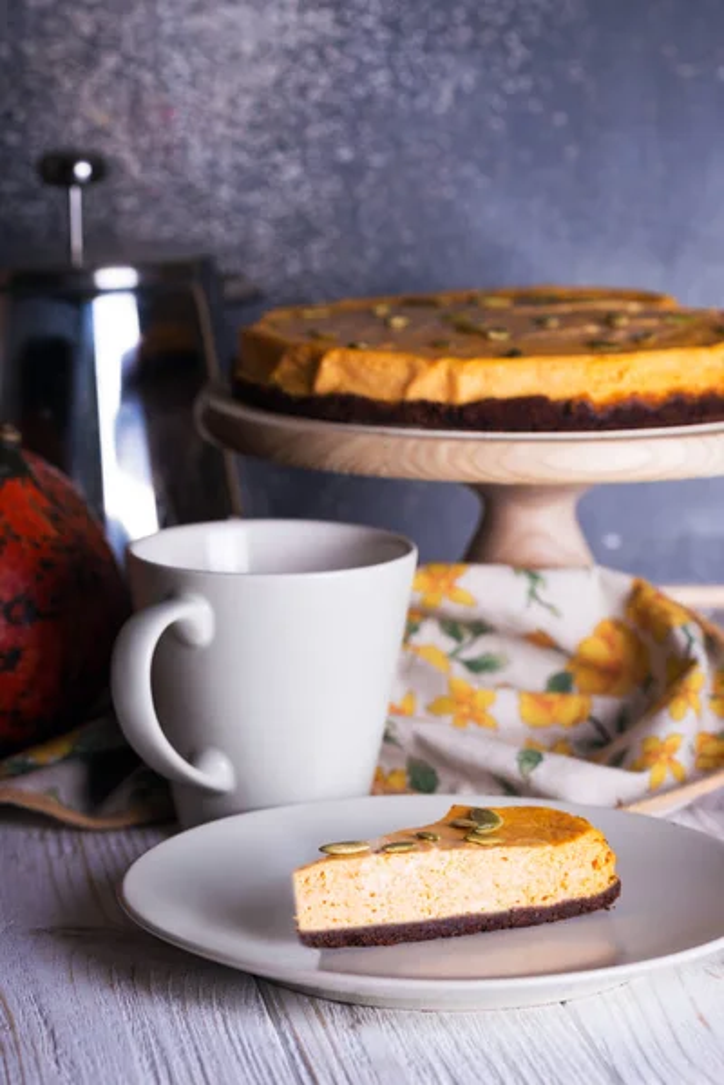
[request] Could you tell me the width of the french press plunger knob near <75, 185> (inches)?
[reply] approximately 1.1 in
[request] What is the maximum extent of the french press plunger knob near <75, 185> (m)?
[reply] approximately 0.057 m
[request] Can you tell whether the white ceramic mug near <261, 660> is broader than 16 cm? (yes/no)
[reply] no
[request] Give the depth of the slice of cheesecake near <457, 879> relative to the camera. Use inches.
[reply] approximately 29.8 in
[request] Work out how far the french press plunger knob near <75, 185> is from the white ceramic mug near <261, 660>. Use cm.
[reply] approximately 42.6 cm
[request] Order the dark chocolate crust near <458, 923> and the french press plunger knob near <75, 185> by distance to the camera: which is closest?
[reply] the dark chocolate crust
